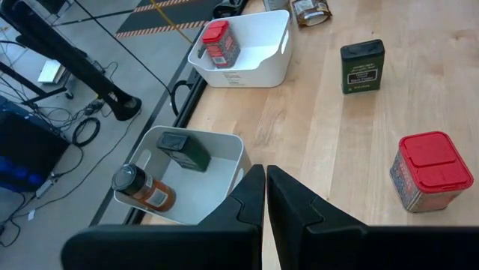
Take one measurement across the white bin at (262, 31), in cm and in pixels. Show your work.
Real size ≈ 15.6 cm
Edges: (239, 16), (239, 87)
Size in the image = 87 - 16 = 71 px
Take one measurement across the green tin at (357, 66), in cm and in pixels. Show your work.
Real size ≈ 5.8 cm
Edges: (342, 67), (382, 65)
Size in the image = √((382 - 342)² + (67 - 65)²) = 40 px
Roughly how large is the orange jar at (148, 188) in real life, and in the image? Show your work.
Real size ≈ 10.9 cm
Edges: (115, 172), (174, 202)
Size in the image = √((174 - 115)² + (202 - 172)²) = 66 px
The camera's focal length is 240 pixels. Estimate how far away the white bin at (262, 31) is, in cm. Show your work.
Distance from the camera = focal length · real size / size in the image = 240 · 15.6 / 71 = 52.7 cm
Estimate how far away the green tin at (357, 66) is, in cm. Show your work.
Distance from the camera = focal length · real size / size in the image = 240 · 5.8 / 40 = 34.8 cm
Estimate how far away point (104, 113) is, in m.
2.16
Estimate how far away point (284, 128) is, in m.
0.43
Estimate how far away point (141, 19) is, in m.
2.94
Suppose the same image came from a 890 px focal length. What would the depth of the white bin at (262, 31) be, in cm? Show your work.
Distance from the camera = focal length · real size / size in the image = 890 · 15.6 / 71 = 195.5 cm
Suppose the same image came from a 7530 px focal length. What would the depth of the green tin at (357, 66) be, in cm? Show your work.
Distance from the camera = focal length · real size / size in the image = 7530 · 5.8 / 40 = 1091.8 cm
